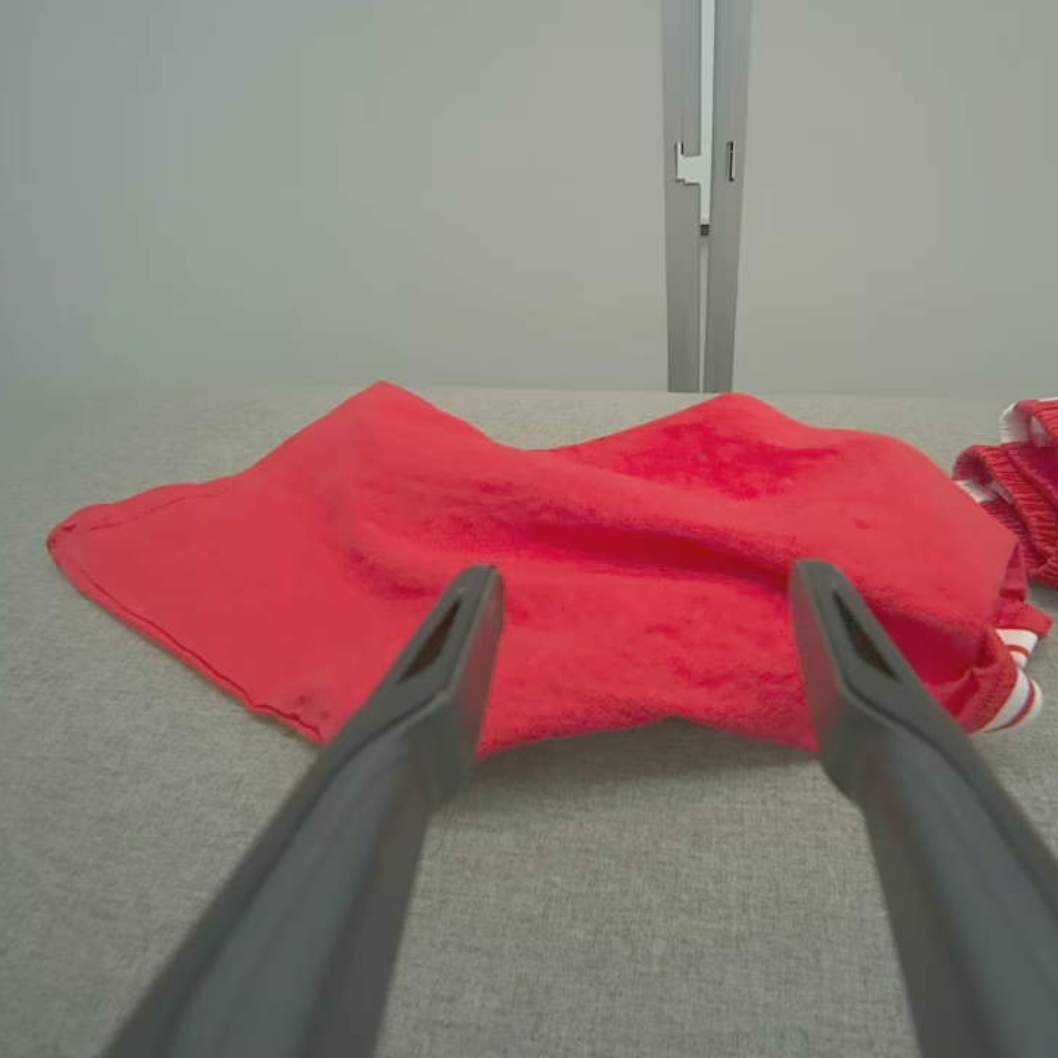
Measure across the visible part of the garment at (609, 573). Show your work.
Physical span ≈ 42.8 cm
Edge pixels: (51, 555), (1025, 587)
Span in the image = √((1025 - 51)² + (587 - 555)²) = 975 px
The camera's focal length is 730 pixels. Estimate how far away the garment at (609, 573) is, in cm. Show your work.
Depth = focal length · physical span / span in the image = 730 · 42.8 / 975 = 32.0 cm
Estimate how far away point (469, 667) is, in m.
0.089
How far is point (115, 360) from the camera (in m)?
0.920
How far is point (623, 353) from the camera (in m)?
0.825
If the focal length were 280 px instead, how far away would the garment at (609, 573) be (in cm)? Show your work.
Depth = focal length · physical span / span in the image = 280 · 42.8 / 975 = 12.3 cm
